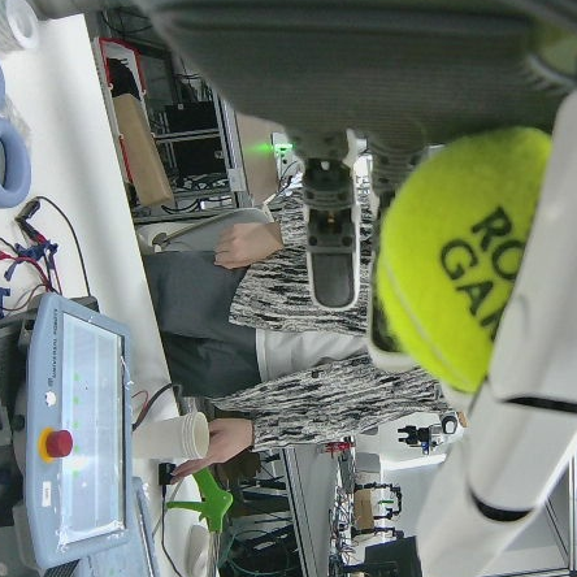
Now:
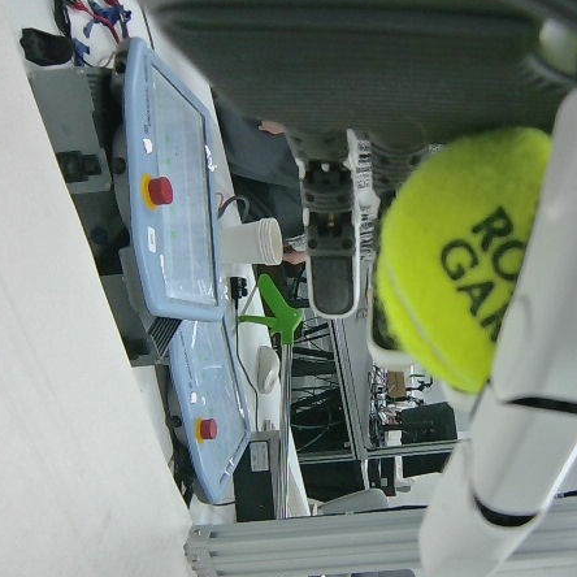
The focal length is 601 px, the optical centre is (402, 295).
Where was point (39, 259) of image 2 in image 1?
out of view
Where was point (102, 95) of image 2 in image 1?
[8, 355]
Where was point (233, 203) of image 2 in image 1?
[166, 391]
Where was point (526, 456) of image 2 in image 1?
moved
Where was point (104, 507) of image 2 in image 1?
out of view
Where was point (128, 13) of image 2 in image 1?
[54, 247]
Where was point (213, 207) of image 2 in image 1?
[128, 424]
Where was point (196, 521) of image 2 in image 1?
out of view
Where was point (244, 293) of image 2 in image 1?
[173, 479]
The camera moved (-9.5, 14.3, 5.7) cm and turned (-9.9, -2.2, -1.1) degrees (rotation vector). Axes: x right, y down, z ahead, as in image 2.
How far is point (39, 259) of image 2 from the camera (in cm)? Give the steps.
In image 1: out of view, so can't triangulate
Estimated depth ≈ 45.3 cm
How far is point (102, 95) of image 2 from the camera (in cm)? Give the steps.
In image 1: (8, 355)
Lens distortion: small
With the camera's turn undone = (8, 355) rotated by (9.9, 2.2, 1.1) degrees = (41, 244)
Parallax in y = 244 - 95 = 149 px
Pixels from centre = 244 - 295 = -51 px
Depth = (focal length * move down - pixels from centre * move ahead) / parallax = (601 * 14.3 - (-51) * 5.7) / 149 = (8594.3 - (-290.7)) / 149 = 8885 / 149 = 59.6 cm
